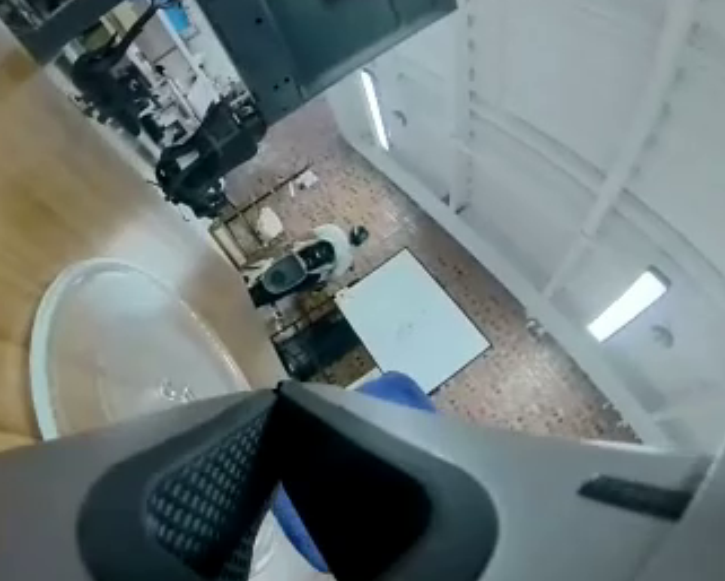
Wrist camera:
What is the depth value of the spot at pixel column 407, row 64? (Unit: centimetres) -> The estimated depth of the spot at pixel column 407, row 64 from the camera is 316.3 centimetres.
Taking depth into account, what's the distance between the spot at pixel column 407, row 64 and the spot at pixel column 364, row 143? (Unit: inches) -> A string stretched from the spot at pixel column 407, row 64 to the spot at pixel column 364, row 143 would measure 52.1 inches.
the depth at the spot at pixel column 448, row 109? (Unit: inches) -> Along the camera's viewing axis, the spot at pixel column 448, row 109 is 126.6 inches out.
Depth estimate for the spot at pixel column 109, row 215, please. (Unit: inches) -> Measured from the camera, the spot at pixel column 109, row 215 is 10.5 inches away.
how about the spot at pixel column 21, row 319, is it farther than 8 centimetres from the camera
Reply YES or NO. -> YES
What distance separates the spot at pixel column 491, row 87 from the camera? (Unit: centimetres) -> The distance between the lens and the spot at pixel column 491, row 87 is 259.4 centimetres.
